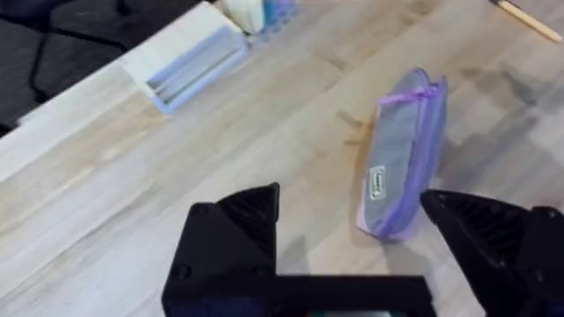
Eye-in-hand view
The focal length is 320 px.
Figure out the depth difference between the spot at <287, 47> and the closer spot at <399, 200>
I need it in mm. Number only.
180
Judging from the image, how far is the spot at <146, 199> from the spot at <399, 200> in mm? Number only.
348
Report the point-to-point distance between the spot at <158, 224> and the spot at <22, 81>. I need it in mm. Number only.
1790
